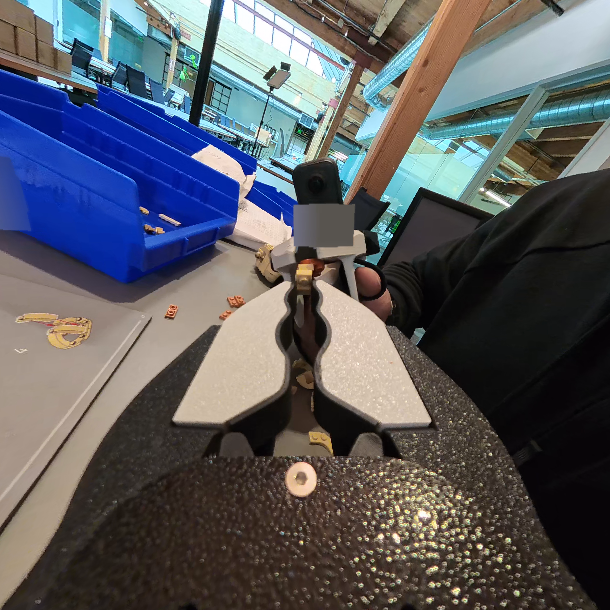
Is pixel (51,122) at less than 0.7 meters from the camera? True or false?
true
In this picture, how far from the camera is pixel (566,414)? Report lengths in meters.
about 0.193 meters
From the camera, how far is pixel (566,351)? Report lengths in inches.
about 7.8 inches
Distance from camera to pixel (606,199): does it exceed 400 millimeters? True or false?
false
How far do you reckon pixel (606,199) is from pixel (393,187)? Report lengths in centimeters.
about 448.8 centimeters
